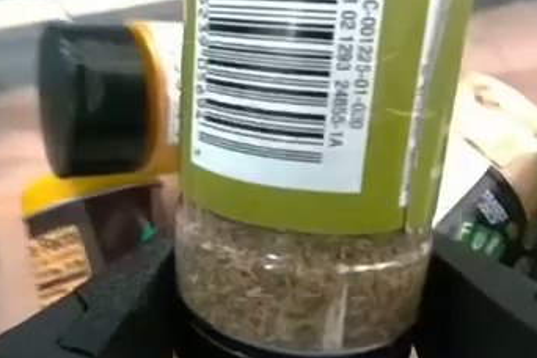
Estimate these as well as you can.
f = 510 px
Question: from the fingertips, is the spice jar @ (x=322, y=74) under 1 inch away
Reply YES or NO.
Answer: NO

